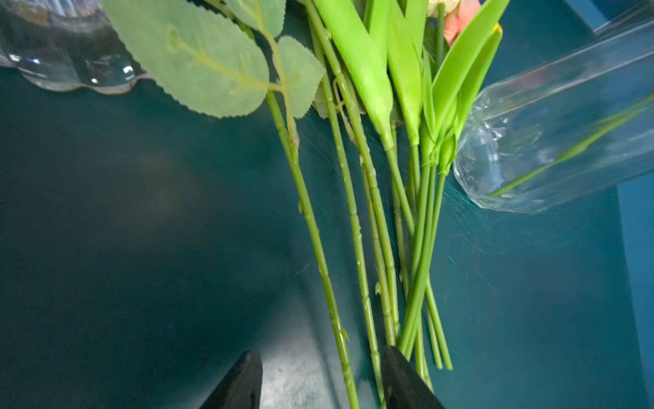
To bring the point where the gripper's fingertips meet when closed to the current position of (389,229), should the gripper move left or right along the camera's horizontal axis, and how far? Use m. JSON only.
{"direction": "right", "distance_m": 0.050}

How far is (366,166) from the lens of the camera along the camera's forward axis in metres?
0.146

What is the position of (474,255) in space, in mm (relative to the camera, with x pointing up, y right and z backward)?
(-33, 139, -209)

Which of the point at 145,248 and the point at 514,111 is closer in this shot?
the point at 145,248

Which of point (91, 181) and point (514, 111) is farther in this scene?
point (514, 111)

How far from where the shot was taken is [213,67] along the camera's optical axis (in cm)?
8.4

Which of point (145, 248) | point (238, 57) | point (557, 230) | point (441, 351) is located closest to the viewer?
point (238, 57)

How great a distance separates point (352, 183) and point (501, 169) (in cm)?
12.6

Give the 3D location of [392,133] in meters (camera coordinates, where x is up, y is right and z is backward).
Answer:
(0.057, 0.051, -0.166)

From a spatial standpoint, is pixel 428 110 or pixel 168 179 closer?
pixel 168 179

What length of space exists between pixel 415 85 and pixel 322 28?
0.217 ft

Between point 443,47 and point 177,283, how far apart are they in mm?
232

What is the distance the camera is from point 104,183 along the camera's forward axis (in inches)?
4.18

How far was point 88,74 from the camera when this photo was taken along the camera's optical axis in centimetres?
9.9

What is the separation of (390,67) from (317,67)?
50mm

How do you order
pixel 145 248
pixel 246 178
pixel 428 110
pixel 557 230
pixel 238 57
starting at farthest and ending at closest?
pixel 557 230
pixel 428 110
pixel 246 178
pixel 145 248
pixel 238 57

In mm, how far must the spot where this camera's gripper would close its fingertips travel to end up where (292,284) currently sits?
48

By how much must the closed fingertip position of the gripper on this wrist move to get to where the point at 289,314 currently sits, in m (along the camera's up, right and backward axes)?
(-0.003, -0.020, -0.040)

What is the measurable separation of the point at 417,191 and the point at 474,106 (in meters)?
0.090

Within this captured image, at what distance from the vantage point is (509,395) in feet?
0.692

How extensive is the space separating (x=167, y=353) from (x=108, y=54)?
0.129 m

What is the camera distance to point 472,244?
209 millimetres

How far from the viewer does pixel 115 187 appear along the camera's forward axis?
108 millimetres

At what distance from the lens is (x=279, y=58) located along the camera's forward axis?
10.5 cm

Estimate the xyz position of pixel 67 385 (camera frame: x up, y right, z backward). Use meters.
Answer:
(-0.065, -0.106, -0.094)

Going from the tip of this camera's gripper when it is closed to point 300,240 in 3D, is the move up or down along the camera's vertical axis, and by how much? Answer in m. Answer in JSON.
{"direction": "up", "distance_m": 0.037}

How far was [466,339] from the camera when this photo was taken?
0.194 meters
